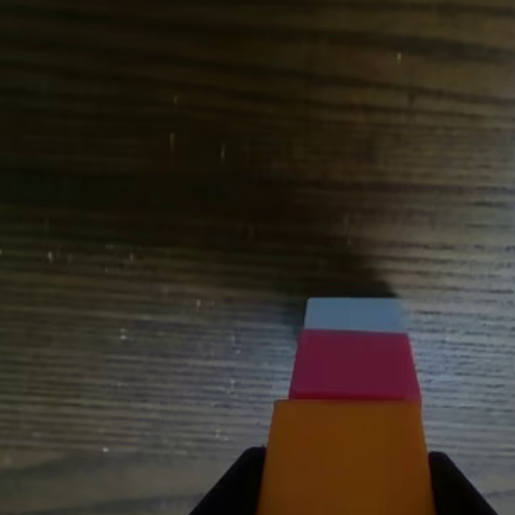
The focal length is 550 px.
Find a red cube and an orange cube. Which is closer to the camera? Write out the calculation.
Red cube: at (350, 367), depth ≈ 11.7 cm
Orange cube: at (342, 473), depth ≈ 8.4 cm
Compare the depths: 8.4 < 11.7
Closer: orange cube
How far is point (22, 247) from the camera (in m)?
0.149
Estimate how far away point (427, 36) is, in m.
0.131
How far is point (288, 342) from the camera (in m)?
0.159
